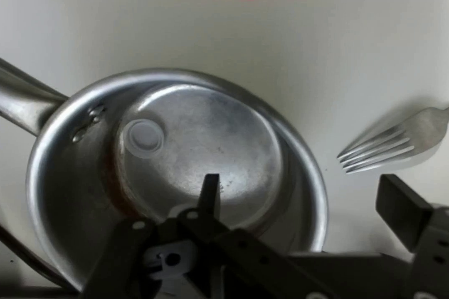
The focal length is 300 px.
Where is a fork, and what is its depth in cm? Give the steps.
Location: (428, 128)
Endpoints: (419, 111), (437, 144)
Span in pixels = √((437 - 419)² + (144 - 111)²) = 38 px
Actual span ≈ 2.7 cm
Depth = focal length × actual span / span in pixels = 300 × 2.7 / 38 = 21.3 cm
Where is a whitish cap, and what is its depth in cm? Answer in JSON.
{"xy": [143, 139], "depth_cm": 22.8}
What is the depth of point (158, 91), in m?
0.215
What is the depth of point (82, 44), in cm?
21.2
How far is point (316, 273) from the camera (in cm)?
8.7
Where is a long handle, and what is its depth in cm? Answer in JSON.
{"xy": [12, 91], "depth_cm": 14.4}
